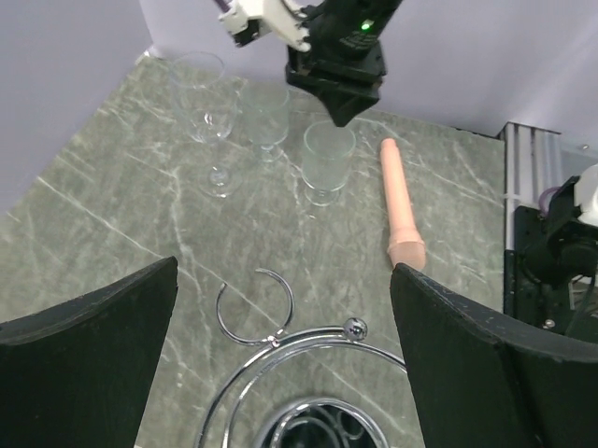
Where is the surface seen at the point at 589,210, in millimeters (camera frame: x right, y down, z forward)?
(298, -16, 369)

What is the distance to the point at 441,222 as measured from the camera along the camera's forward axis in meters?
0.55

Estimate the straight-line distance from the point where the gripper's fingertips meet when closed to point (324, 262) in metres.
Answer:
0.36

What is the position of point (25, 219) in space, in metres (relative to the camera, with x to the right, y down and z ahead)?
(-0.391, -0.010, 0.520)

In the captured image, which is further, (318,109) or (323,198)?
(318,109)

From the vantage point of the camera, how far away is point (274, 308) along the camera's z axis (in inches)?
18.42

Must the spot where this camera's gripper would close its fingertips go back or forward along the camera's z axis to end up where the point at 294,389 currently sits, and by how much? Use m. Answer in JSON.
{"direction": "forward", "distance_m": 0.270}

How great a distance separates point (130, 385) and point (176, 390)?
0.35 m

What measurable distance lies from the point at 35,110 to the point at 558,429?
0.67 metres

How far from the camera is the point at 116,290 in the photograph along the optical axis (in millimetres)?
107

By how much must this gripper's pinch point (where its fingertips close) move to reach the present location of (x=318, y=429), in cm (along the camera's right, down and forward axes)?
(2.7, 19.7, 23.4)

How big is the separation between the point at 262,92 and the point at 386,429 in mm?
568

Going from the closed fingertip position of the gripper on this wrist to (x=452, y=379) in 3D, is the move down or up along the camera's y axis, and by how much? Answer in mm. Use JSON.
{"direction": "down", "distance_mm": 20}

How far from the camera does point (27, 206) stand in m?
0.53

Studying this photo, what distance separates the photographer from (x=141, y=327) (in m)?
0.12

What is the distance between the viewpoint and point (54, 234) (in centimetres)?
51.0

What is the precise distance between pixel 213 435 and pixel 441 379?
0.37 metres

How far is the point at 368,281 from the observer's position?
1.614 feet

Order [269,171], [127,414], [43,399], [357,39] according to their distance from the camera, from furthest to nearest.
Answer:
1. [269,171]
2. [357,39]
3. [127,414]
4. [43,399]

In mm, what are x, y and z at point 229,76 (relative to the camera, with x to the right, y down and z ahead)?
(-133, -292, 708)

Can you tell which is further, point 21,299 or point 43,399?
point 21,299

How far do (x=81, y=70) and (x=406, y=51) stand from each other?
538 mm

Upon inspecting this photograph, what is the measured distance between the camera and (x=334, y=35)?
32.5 centimetres

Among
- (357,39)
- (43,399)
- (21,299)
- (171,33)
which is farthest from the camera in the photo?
(171,33)

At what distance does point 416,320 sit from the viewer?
11.6 centimetres

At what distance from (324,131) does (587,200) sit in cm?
30.2

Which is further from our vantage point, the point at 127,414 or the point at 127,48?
the point at 127,48
